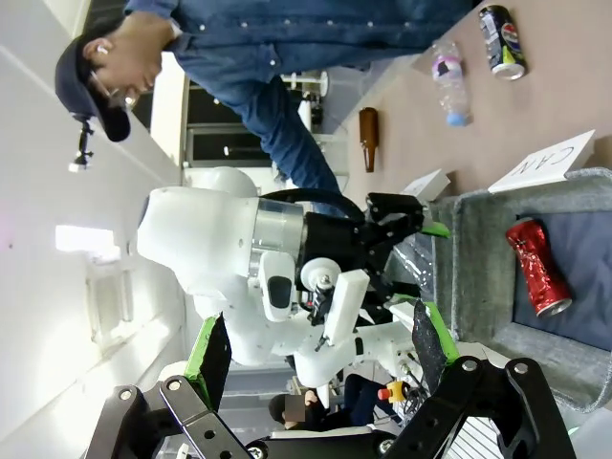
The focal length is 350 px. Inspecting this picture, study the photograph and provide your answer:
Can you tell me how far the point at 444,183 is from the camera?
61.3 centimetres

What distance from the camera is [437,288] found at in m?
0.53

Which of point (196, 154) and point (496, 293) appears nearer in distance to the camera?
point (496, 293)

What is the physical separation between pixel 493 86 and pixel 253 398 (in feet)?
17.54

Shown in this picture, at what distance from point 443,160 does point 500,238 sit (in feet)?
0.82

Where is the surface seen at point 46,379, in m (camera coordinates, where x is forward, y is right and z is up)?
(1.590, -1.589, -0.879)

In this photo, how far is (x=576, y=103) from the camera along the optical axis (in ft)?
1.04

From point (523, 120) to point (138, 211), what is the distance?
385.1 centimetres

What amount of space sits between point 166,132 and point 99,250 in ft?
8.35

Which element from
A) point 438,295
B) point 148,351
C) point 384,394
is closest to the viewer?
point 438,295

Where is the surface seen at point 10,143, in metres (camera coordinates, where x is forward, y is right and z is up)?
(1.390, -1.634, 0.510)

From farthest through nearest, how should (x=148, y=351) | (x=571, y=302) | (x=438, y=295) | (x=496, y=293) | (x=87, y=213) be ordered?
(x=148, y=351) > (x=87, y=213) > (x=438, y=295) > (x=496, y=293) > (x=571, y=302)

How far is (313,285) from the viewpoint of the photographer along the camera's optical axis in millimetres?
329

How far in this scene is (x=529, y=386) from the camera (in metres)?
0.08

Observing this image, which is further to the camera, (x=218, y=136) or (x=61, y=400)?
(x=218, y=136)

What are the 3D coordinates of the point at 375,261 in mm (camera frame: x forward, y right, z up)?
(387, 78, -29)

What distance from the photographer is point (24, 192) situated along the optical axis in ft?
5.12

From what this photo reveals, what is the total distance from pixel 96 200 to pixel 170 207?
277.7cm

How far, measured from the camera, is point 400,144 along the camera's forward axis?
2.819 feet

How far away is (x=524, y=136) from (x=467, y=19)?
0.870 feet

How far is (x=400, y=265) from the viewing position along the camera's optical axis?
0.81 metres

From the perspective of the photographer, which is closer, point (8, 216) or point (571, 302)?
point (571, 302)

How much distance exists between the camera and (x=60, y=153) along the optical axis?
1969 mm
